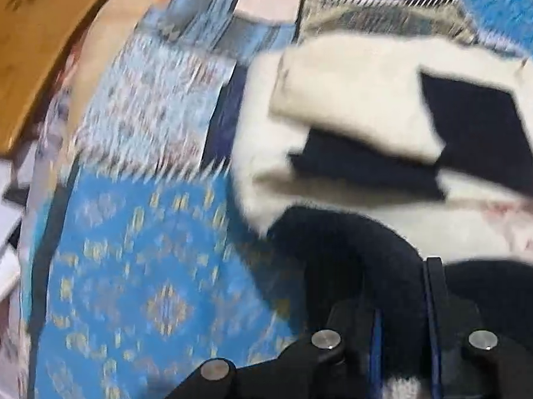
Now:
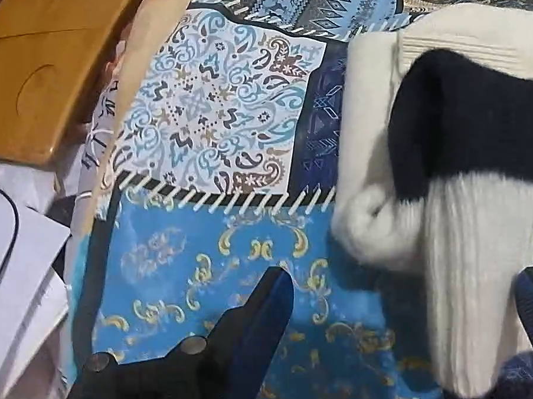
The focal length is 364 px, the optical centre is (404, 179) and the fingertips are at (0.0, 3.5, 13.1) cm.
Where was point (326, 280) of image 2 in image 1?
[224, 221]
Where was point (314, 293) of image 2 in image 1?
[215, 231]
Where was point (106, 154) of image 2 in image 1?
[69, 134]
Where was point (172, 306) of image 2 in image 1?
[113, 245]
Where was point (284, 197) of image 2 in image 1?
[198, 167]
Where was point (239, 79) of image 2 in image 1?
[170, 85]
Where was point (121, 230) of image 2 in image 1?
[77, 191]
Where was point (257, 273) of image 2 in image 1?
[176, 219]
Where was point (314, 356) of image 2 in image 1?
[214, 274]
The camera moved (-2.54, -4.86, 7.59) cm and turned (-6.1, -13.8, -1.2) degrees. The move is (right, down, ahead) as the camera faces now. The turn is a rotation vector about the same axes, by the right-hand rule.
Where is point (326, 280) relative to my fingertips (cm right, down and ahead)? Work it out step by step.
In image 1: (224, 221)
Lens distortion: large, but it mostly cancels out here
Without the rotation = (224, 221) rotated by (6.1, 13.8, 1.2) degrees = (324, 177)
Shift in y = 177 - 280 = -103 px
Pixels from centre = 177 - 179 = -2 px
Depth = (focal length * move down - pixels from centre * move ahead) / shift = (364 * (-4.86) - (-2) * 7.59) / (-103) = (-1769.04 - (-15.18)) / (-103) = -1753.86 / (-103) = 17.0 cm
Right of the camera ~ -3.8 cm
Down from the camera ~ 4.9 cm
Offset = (right, down, depth) - fingertips = (-3.8, 4.9, 17.0) - (0.0, 3.5, 13.1) = (-3.8, 1.4, 3.9) cm
Would the fingertips close on that exact spot? no
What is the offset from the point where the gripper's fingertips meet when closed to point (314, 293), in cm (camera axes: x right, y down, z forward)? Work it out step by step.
In image 1: (215, 231)
Lens distortion: large, but it mostly cancels out here
Without the rotation = (215, 231) rotated by (6.1, 13.8, 1.2) degrees = (316, 186)
Shift in y = 186 - 293 = -107 px
Pixels from centre = 186 - 179 = 7 px
Depth = (focal length * move down - pixels from centre * move ahead) / shift = (364 * (-4.86) - 7 * 7.59) / (-107) = (-1769.04 - 53.13) / (-107) = -1822.17 / (-107) = 17.0 cm
Right of the camera ~ -4.5 cm
Down from the camera ~ 5.7 cm
Offset = (right, down, depth) - fingertips = (-4.5, 5.7, 17.0) - (0.0, 3.5, 13.1) = (-4.5, 2.2, 3.9) cm
Would the fingertips close on that exact spot? no
